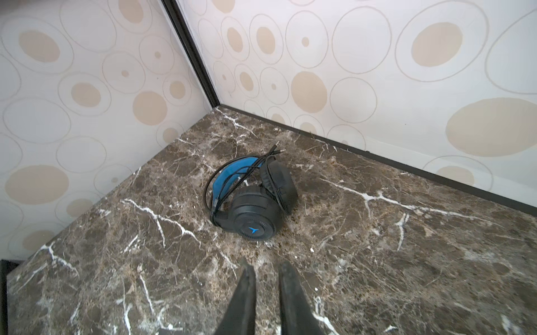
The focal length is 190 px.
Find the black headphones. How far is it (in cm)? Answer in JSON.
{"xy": [254, 215], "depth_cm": 30.7}
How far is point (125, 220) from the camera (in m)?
0.477
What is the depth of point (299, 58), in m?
0.436
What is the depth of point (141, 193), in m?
0.524
